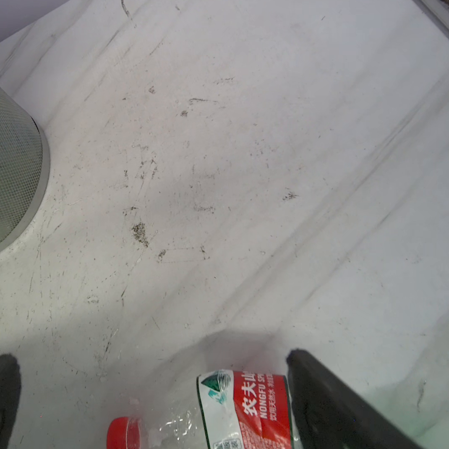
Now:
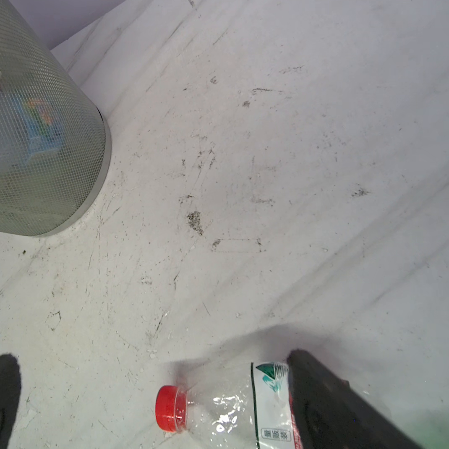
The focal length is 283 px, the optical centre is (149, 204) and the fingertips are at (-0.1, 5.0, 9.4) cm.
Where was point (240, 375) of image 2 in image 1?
[191, 390]
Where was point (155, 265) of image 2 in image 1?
[101, 282]
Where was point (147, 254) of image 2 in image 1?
[93, 271]
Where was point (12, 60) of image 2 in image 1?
out of view
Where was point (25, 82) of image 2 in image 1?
out of view
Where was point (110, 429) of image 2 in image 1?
out of view
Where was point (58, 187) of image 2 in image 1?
out of view
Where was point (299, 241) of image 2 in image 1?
[239, 245]
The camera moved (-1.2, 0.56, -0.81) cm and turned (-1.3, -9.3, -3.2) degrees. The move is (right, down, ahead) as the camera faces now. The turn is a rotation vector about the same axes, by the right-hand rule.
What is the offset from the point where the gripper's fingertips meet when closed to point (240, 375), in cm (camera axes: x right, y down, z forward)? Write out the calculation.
Match in image 1: (191, 390)
Lens distortion: small, but non-square pixels can throw off triangulation
Depth by eye: about 25.8 cm
Right of the camera: about 8.3 cm
Down from the camera: about 14.6 cm
Offset = (right, down, depth) - fingertips = (8.3, 14.6, 25.8) - (-0.1, 5.0, 9.4) = (8.4, 9.6, 16.4) cm
Between the fingers? no
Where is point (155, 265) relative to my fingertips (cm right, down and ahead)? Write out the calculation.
Match in image 1: (101, 282)
Lens distortion: small
Corrected for the turn = (101, 282) rotated by (1.3, 9.3, 3.2) degrees = (144, 273)
Shift in x = 144 - 155 = -11 px
Pixels from centre = 144 - 149 = -5 px
Depth = (focal length * move right - pixels from centre * move ahead) / shift = (283 * (-1.2) - (-5) * (-0.81)) / (-11) = (-339.6 - 4.05) / (-11) = -343.65 / (-11) = 31.2 cm
Right of the camera: about 0.6 cm
Down from the camera: about 6.3 cm
Offset = (right, down, depth) - fingertips = (0.6, 6.3, 31.2) - (-0.1, 5.0, 9.4) = (0.7, 1.3, 21.8) cm
Between the fingers? no
